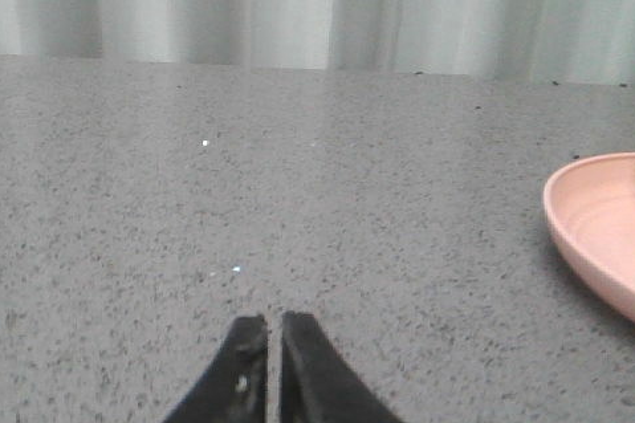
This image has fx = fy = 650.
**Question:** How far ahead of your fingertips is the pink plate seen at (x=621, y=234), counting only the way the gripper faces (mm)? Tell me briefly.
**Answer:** 210mm or so.

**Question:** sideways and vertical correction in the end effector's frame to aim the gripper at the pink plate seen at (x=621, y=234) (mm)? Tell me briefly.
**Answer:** Go 181mm right and 59mm down.

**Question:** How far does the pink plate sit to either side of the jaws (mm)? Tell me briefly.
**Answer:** Close to 181mm right.

